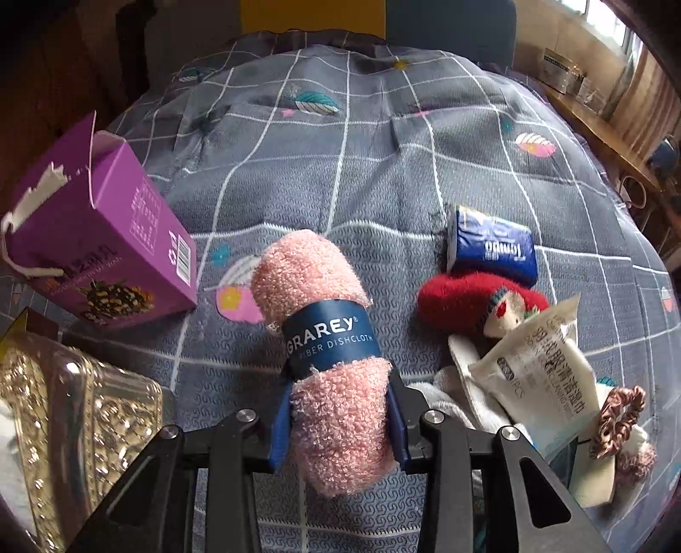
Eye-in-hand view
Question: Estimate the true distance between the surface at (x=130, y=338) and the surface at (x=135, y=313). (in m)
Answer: About 0.032 metres

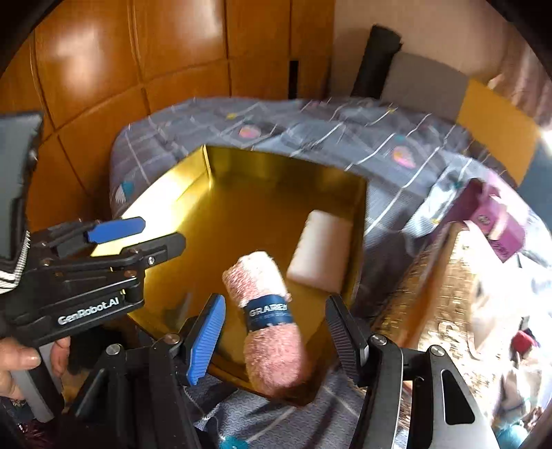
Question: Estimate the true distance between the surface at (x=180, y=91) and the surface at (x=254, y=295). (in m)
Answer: About 0.897 metres

